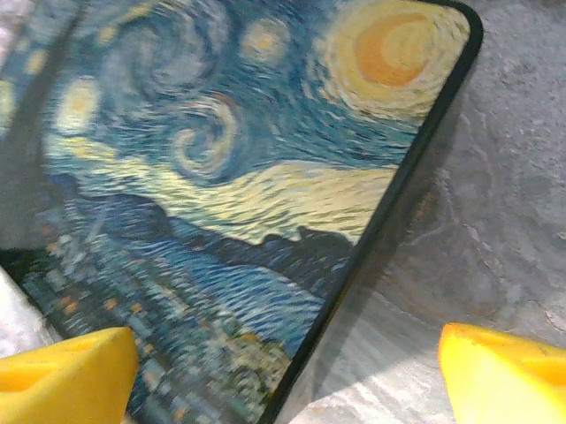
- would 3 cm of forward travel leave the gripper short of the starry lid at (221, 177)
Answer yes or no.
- Yes.
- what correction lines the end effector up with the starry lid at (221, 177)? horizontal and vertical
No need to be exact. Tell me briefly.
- The offset is 2 cm to the left and 3 cm up.
